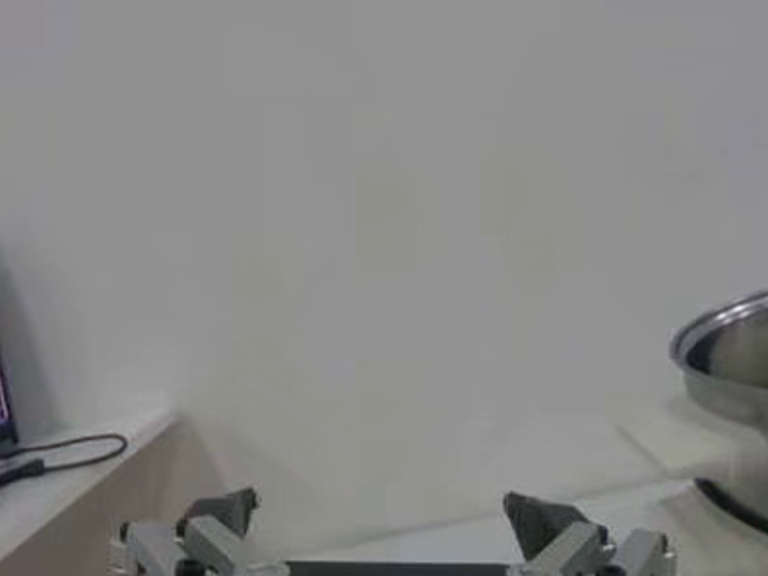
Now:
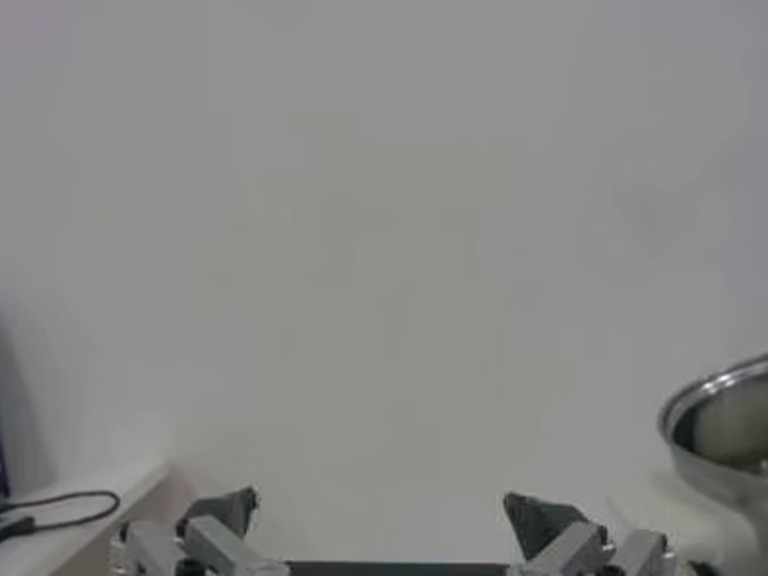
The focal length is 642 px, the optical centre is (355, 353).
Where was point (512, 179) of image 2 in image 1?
[521, 115]
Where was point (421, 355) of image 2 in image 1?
[428, 298]
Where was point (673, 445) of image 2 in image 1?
[687, 368]
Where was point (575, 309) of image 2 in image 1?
[583, 249]
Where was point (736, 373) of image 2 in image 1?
[750, 304]
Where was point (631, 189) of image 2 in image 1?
[643, 124]
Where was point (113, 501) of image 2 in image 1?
[121, 443]
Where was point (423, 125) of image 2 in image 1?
[429, 60]
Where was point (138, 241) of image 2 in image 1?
[139, 185]
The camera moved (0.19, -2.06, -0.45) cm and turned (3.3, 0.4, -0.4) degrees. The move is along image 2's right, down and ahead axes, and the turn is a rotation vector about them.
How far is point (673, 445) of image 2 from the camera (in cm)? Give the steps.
In image 1: (687, 368)
Lens distortion: small
Corrected for the turn = (687, 368) rotated by (-3.3, -0.4, 0.4) degrees = (682, 407)
Parallax in y = 407 - 445 = -38 px
Pixels from centre = 407 - 353 = 54 px
Depth = (focal length * move down - pixels from centre * move ahead) / parallax = (642 * (-2.06) - 54 * (-0.45)) / (-38) = (-1322.52 - (-24.3)) / (-38) = -1298.22 / (-38) = 34.2 cm
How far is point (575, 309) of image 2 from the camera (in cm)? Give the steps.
In image 1: (583, 249)
Lens distortion: small
Corrected for the turn = (583, 249) rotated by (-3.3, -0.4, 0.4) degrees = (577, 288)
Parallax in y = 288 - 309 = -21 px
Pixels from centre = 288 - 353 = -65 px
Depth = (focal length * move down - pixels from centre * move ahead) / parallax = (642 * (-2.06) - (-65) * (-0.45)) / (-21) = (-1322.52 - 29.25) / (-21) = -1351.77 / (-21) = 64.4 cm
